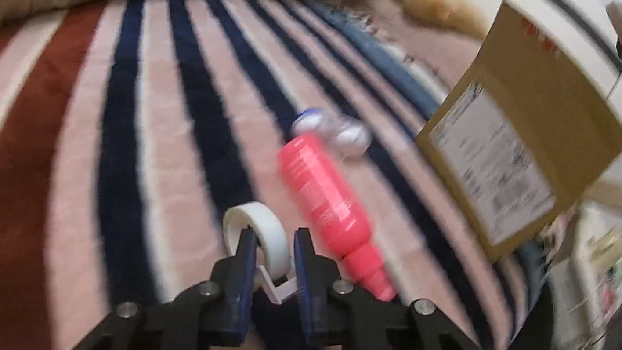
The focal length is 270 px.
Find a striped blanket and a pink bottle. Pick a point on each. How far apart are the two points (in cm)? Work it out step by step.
Striped blanket: at (93, 141), depth ≈ 16.1 cm
Pink bottle: at (327, 201), depth ≈ 15.6 cm
Gap in the image plane ≈ 16.6 cm
Depth gap = 16.1 - 15.6 = 0.5 cm
Distance = sqrt(gap in the image plane^2 + depth gap^2) = sqrt(16.6^2 + 0.5^2) = 16.6 cm
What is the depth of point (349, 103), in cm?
27.0
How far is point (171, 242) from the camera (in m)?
0.14
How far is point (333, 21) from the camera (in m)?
0.46
